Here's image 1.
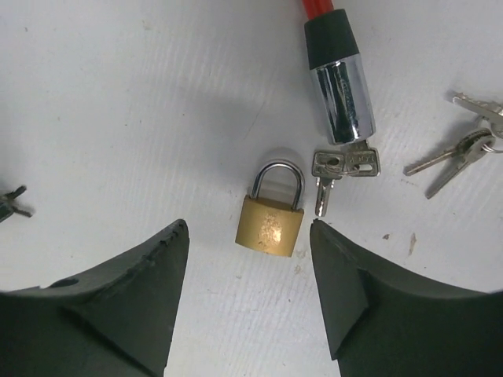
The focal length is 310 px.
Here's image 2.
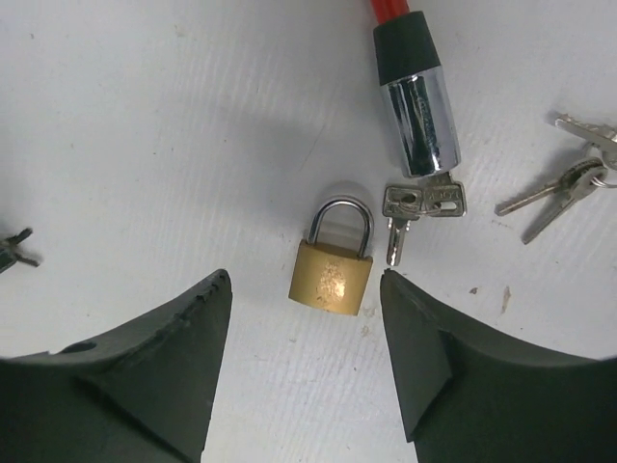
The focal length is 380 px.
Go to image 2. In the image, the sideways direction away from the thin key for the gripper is left.
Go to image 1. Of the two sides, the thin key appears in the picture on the right.
